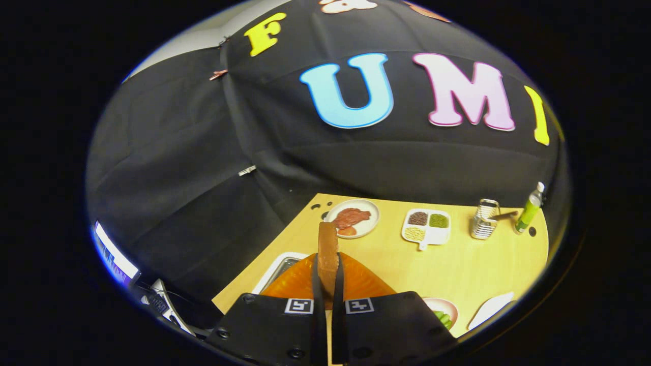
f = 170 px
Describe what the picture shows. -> A fisheye view from a gripper shows a light wooden table with plates of food, a divided dish and a green bottle, in front of black cloth hung with large colourful letters.
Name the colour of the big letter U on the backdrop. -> Light blue.
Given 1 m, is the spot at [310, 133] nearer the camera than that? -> Yep
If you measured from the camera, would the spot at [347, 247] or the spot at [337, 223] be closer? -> spot at [347, 247]
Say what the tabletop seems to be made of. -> The tabletop seems to be made of light-coloured wood.
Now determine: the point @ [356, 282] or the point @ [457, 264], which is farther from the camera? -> point @ [457, 264]
